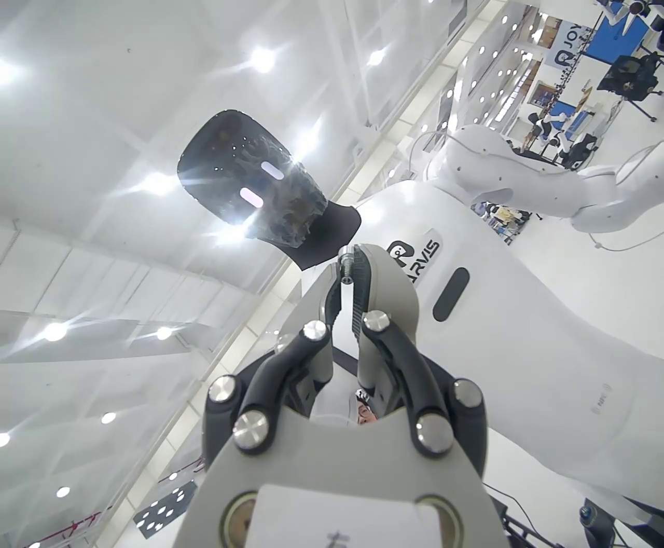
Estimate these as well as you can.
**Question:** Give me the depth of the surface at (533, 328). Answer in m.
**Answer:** 0.300 metres

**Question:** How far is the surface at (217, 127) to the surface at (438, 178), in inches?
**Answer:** 13.7 inches

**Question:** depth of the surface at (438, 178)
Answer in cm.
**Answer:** 41.1 centimetres

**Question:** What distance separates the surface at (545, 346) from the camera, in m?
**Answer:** 0.300 metres

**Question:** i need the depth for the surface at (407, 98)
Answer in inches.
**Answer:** 161.9 inches

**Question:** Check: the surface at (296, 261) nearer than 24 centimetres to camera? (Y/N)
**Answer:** N

